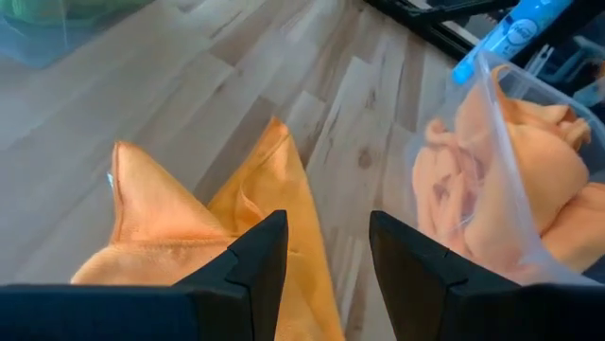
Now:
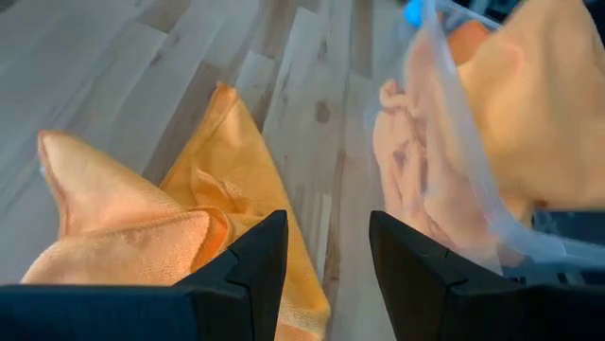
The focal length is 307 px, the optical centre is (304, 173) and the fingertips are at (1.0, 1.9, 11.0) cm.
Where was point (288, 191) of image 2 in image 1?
[323, 231]
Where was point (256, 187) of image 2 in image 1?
[294, 222]
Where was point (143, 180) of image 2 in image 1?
[194, 199]
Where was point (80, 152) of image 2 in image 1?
[147, 164]
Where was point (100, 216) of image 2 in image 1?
[151, 227]
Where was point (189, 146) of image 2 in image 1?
[239, 172]
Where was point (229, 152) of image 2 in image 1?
[273, 184]
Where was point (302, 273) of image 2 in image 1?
[326, 318]
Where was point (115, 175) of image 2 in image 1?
[172, 191]
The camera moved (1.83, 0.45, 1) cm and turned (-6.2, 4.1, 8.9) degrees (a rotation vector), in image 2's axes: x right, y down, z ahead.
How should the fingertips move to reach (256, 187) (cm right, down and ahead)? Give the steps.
Match in image 1: (294, 222)
Lens distortion: small
With the camera's turn undone = (294, 222) rotated by (6.2, -4.1, -8.9) degrees = (277, 191)
Disparity in x = 277 - 256 = 21 px
Pixels from centre = 277 - 304 = -27 px
Depth = (focal length * move right - pixels from centre * move ahead) / disparity = (307 * 1.83 - (-27) * 1) / 21 = (561.81 - (-27)) / 21 = 588.81 / 21 = 28.0 cm
Right of the camera = (x - centre x) * depth / focal length = (256 - 304) * 28.0 / 307 = -4.4 cm
Down from the camera = (y - centre y) * depth / focal length = (187 - 173) * 28.0 / 307 = 1.3 cm
Offset = (right, down, depth) - fingertips = (-4.4, 1.3, 28.0) - (1.0, 1.9, 11.0) = (-5.4, -0.6, 17.0) cm
Would the fingertips close on that exact spot? no
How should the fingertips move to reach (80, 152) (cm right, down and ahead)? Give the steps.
Match in image 1: (147, 164)
Lens distortion: small
With the camera's turn undone = (147, 164) rotated by (6.2, -4.1, -8.9) degrees = (115, 157)
Disparity in x = 115 - 80 = 35 px
Pixels from centre = 115 - 304 = -189 px
Depth = (focal length * move right - pixels from centre * move ahead) / disparity = (307 * 1.83 - (-189) * 1) / 35 = (561.81 - (-189)) / 35 = 750.81 / 35 = 21.5 cm
Right of the camera ≈ -15.9 cm
Down from the camera ≈ -1.5 cm
Offset = (right, down, depth) - fingertips = (-15.9, -1.5, 21.5) - (1.0, 1.9, 11.0) = (-16.9, -3.4, 10.5) cm
Would the fingertips close on that exact spot? no
